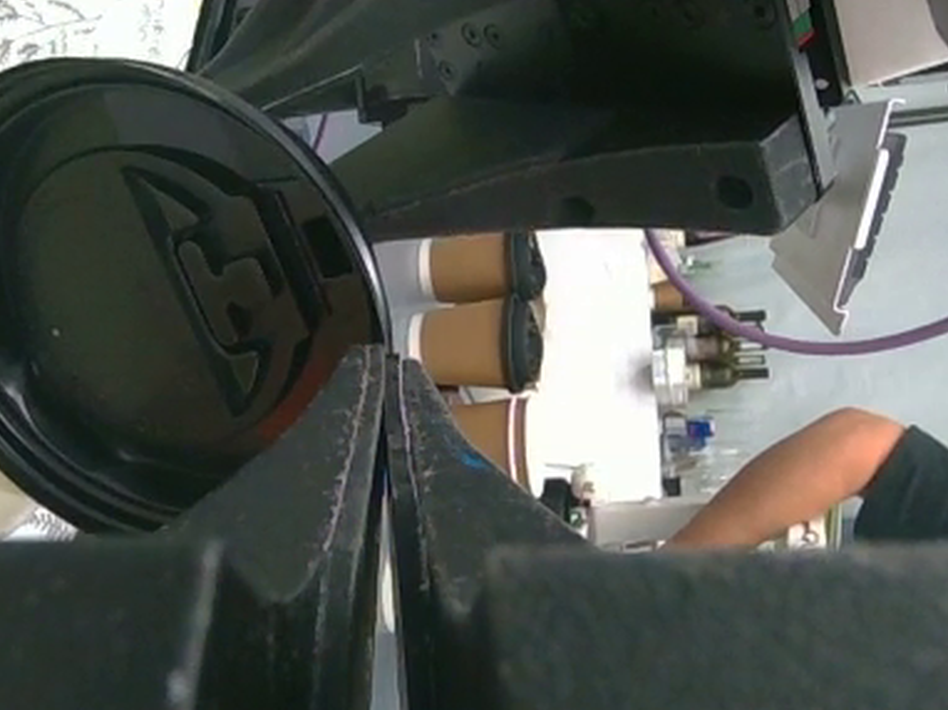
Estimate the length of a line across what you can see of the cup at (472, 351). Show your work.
Real span ≈ 7.1 cm
Endpoints: (472, 304), (472, 386)
Apparent span = 386 − 304 = 82 px
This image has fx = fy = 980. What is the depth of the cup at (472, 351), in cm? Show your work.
Depth = focal length × real span ÷ apparent span = 980 × 7.1 ÷ 82 = 84.9 cm
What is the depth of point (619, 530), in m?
1.126
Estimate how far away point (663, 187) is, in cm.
18.6
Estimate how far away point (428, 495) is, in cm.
8.8
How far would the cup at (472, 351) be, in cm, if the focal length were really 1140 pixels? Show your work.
Depth = focal length × real span ÷ apparent span = 1140 × 7.1 ÷ 82 = 98.7 cm
